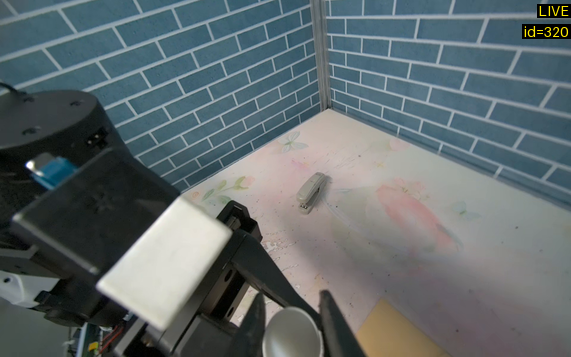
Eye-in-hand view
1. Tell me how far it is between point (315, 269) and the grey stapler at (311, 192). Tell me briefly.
Looks like 155 mm.
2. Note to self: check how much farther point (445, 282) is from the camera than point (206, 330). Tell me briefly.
Around 218 mm deeper.
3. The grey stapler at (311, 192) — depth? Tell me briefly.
461 mm from the camera.
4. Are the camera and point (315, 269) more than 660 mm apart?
No
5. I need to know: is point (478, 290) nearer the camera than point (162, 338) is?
No
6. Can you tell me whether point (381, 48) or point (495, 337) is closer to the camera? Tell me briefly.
Closer: point (495, 337)
